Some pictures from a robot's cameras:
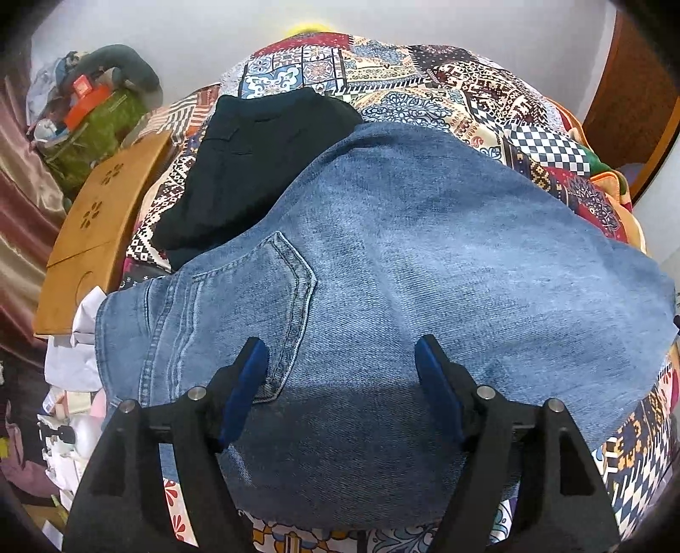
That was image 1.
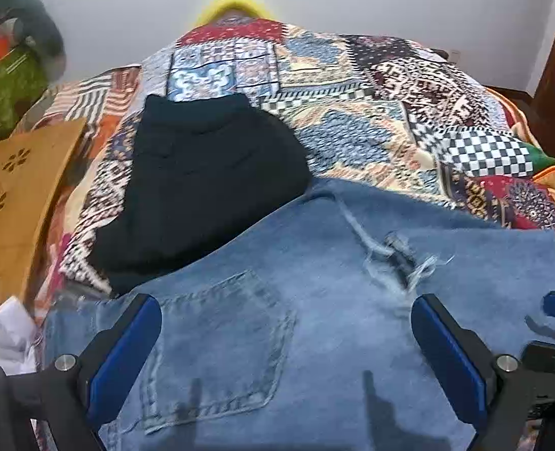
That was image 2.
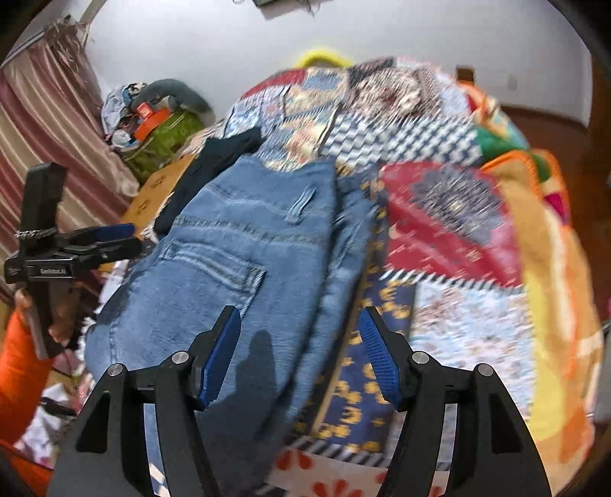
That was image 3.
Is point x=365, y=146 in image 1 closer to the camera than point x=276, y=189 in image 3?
yes

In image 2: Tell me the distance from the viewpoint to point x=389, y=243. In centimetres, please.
roughly 23.9 cm

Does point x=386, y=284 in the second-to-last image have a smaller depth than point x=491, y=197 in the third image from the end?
no

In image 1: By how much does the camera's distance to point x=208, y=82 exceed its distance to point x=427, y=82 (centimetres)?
roughly 62.5 cm

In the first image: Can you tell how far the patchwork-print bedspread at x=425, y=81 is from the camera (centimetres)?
roughly 37.4 cm

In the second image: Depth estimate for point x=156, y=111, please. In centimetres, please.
roughly 45.7 cm

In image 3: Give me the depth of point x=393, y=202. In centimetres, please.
roughly 22.9 cm

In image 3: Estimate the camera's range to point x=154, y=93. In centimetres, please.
roughly 112.6 cm

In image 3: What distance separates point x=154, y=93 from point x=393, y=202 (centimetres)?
roughly 176.7 cm

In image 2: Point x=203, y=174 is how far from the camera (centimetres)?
roughly 35.4 cm

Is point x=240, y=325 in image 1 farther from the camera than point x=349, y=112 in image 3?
no

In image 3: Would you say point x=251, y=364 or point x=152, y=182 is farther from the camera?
point x=152, y=182

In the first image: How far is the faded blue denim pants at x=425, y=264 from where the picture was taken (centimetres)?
roughly 13.1 cm

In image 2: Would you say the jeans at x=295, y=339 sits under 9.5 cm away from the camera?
no

